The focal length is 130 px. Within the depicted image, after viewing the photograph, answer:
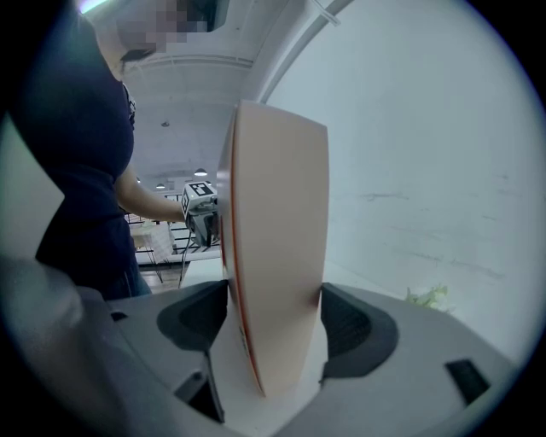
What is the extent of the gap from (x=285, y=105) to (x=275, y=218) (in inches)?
44.47

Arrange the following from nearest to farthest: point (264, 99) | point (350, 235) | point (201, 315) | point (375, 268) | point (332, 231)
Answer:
point (201, 315), point (375, 268), point (350, 235), point (332, 231), point (264, 99)

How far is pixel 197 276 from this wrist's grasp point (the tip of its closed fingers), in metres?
0.436

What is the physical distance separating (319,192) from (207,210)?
29.0cm

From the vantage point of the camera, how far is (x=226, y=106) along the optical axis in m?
2.599

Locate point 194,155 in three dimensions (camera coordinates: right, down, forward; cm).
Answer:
(-330.1, -260.4, 446.1)

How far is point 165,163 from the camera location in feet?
14.219

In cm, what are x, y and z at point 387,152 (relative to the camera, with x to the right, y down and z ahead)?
(34.6, -20.4, 29.0)

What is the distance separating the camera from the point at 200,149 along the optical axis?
4226 mm

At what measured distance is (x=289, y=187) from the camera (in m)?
0.062

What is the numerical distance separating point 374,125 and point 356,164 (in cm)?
15.0

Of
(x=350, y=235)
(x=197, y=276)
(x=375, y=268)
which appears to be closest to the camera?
(x=375, y=268)

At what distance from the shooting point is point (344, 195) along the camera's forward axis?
46.5 cm

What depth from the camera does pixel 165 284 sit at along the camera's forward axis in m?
1.395

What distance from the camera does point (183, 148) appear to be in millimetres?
3919

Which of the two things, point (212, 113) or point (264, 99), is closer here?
point (264, 99)

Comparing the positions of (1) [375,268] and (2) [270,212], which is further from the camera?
(1) [375,268]

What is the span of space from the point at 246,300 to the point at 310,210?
5.9 centimetres

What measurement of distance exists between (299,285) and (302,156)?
73mm

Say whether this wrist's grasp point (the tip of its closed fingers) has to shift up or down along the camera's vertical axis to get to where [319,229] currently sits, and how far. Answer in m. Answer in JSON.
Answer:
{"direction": "up", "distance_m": 0.047}

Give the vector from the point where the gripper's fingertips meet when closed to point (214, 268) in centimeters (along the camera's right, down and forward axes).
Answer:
(-23.8, 14.8, 37.2)

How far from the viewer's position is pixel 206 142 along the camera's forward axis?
12.953ft

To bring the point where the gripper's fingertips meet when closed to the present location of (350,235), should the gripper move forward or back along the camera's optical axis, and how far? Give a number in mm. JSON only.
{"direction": "forward", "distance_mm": 343}

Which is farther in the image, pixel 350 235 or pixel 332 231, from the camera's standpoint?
pixel 332 231

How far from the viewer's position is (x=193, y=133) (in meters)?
3.322

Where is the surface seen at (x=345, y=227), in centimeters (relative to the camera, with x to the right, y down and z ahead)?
(27.9, 3.3, 47.0)
